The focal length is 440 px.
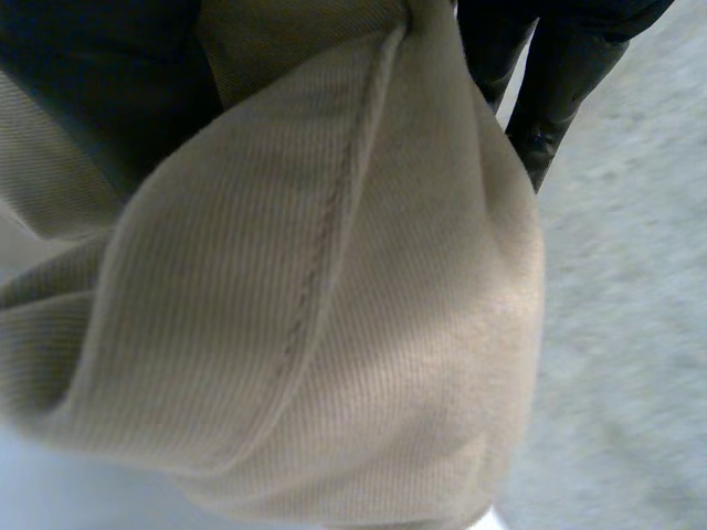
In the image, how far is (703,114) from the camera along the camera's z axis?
0.484 m

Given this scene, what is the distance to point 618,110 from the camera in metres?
0.527

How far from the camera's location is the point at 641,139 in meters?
0.511

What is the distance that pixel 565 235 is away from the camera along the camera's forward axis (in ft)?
1.836

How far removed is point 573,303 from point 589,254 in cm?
6.4

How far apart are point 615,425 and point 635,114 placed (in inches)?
14.87

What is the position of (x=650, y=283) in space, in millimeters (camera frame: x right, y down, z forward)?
(354, 26, 508)

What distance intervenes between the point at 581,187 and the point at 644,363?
225 millimetres

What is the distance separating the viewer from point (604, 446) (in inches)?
20.91

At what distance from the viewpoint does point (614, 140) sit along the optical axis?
52.5 centimetres

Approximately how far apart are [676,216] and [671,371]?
178 mm

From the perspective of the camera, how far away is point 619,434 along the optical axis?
523mm

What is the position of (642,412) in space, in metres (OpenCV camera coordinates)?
(0.347, 0.179, 0.511)

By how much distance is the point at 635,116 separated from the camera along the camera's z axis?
517 millimetres

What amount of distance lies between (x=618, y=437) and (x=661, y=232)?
0.252 metres

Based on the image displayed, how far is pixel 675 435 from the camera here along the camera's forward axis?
0.492 metres

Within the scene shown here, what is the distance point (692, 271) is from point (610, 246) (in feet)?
0.279

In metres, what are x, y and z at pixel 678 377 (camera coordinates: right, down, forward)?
(0.375, 0.132, 0.491)
